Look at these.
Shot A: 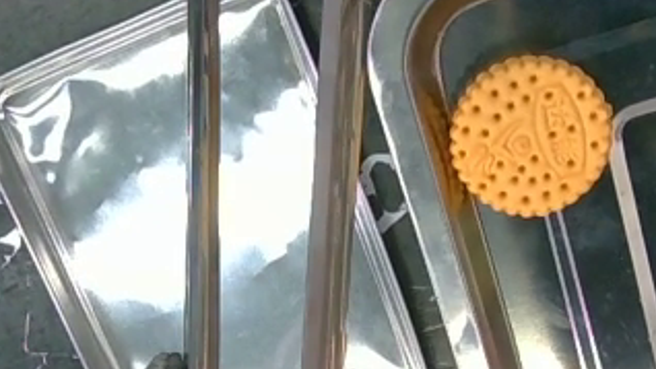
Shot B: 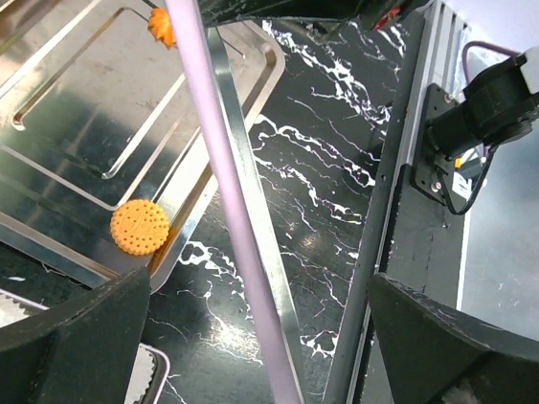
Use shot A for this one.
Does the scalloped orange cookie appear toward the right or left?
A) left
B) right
B
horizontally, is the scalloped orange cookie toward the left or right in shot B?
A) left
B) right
A
